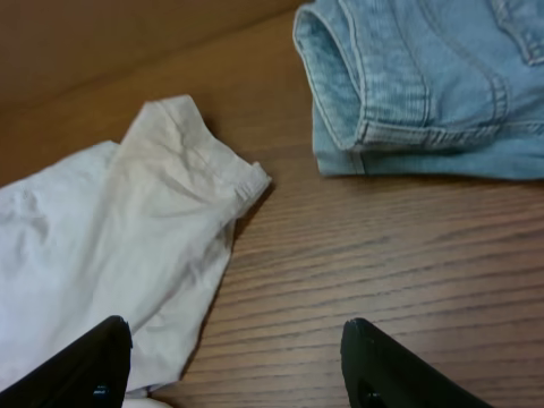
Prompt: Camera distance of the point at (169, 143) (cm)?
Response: 32.0cm.

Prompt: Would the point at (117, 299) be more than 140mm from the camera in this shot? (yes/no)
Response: Yes.

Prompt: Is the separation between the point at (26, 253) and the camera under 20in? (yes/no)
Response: Yes.

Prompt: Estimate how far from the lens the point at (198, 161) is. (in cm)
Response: 32.1cm.

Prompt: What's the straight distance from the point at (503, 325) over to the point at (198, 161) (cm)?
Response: 25.0cm.

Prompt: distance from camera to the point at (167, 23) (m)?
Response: 0.381m.

